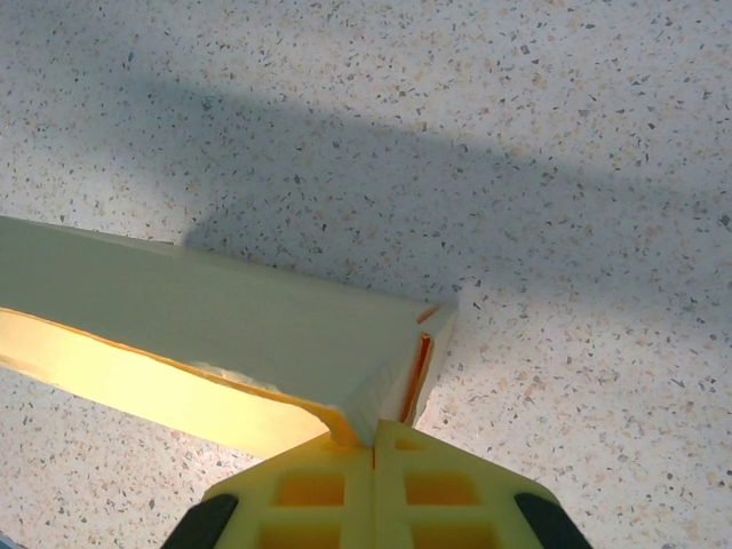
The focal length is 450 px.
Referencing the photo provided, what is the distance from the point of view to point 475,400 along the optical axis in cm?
20.1

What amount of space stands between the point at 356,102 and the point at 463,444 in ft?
0.564

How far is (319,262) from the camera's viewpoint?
22.4 cm

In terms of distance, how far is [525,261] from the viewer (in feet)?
0.651

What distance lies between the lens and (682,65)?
186 millimetres

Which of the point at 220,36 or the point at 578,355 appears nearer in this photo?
the point at 578,355

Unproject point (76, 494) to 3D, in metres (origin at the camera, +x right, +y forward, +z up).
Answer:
(-0.168, 0.255, -0.124)

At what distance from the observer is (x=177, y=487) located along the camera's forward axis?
0.780 feet

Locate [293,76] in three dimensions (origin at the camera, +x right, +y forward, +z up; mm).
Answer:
(-39, 234, 107)

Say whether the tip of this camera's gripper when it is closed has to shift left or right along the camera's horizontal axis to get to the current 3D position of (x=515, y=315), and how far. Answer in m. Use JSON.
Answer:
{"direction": "right", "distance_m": 0.064}

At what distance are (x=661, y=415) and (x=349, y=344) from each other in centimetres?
15.3

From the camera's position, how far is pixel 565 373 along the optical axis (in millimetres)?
192

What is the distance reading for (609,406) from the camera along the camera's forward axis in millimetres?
186

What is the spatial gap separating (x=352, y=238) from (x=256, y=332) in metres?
0.123

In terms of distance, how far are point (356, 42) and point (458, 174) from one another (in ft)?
0.287

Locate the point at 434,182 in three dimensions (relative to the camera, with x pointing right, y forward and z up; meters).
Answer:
(0.031, 0.211, 0.046)

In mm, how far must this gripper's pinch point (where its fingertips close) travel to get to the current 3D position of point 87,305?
76

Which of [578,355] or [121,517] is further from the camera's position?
[121,517]

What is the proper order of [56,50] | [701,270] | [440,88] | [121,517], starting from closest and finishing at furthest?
1. [701,270]
2. [440,88]
3. [121,517]
4. [56,50]

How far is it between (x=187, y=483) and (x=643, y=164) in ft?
0.884

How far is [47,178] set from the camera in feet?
0.902

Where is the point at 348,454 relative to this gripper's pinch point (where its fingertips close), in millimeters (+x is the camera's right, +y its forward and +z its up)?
(-5, -17, 5)

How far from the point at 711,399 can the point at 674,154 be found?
0.101 meters

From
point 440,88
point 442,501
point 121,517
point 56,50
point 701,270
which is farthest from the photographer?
point 56,50

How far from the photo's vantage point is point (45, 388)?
0.265 m

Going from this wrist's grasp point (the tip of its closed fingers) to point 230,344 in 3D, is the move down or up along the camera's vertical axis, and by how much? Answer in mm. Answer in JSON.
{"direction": "up", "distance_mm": 20}

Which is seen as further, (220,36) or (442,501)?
(220,36)
